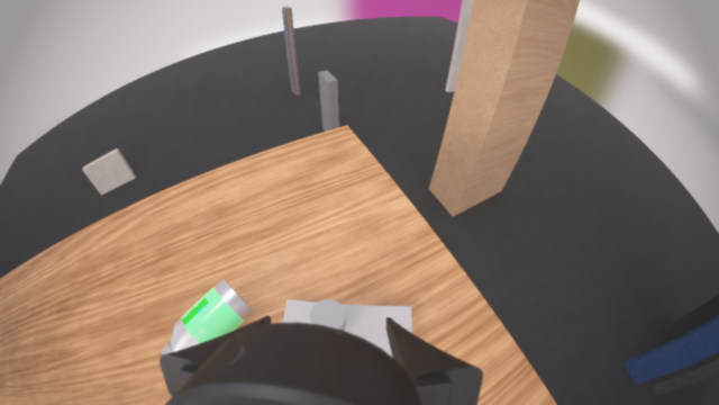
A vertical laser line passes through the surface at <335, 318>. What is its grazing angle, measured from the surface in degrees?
90 degrees
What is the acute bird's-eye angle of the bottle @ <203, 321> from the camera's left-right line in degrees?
51 degrees
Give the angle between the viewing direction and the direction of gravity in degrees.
39 degrees
